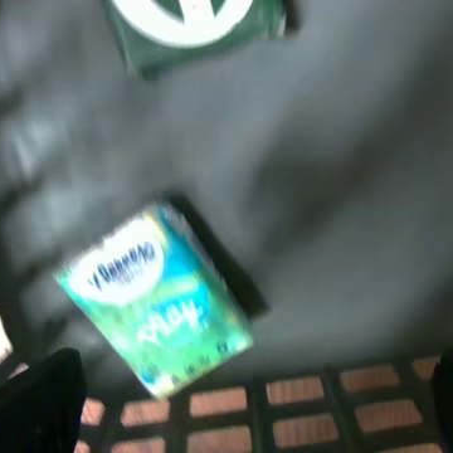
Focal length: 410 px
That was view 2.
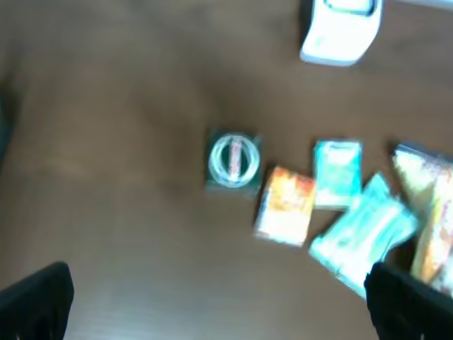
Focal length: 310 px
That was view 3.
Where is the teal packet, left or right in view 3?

Right.

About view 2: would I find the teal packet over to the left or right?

Left.

